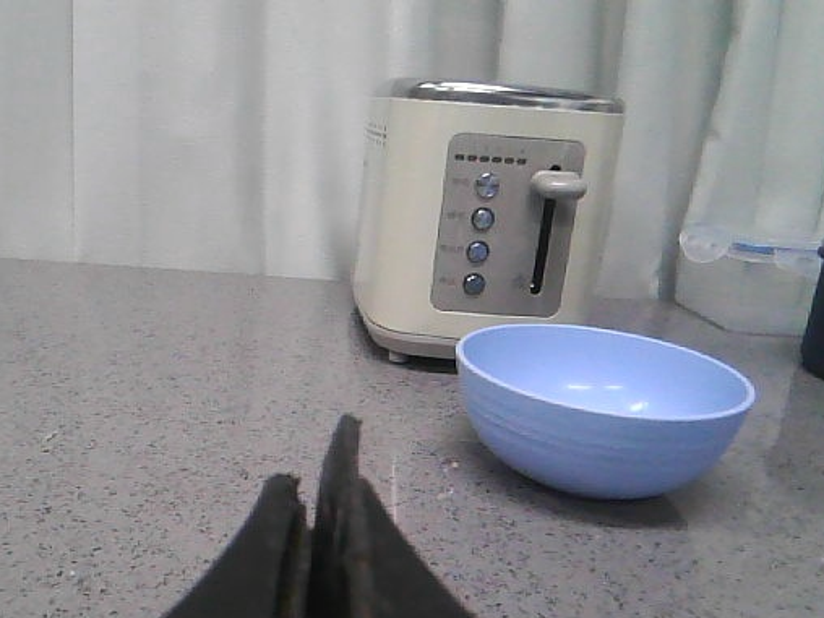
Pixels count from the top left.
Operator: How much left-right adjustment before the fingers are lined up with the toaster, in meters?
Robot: 0.10 m right.
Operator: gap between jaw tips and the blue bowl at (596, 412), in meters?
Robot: 0.23 m.
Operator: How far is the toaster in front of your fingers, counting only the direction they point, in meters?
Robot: 0.39 m.
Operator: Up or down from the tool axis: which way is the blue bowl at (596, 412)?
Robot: Down.
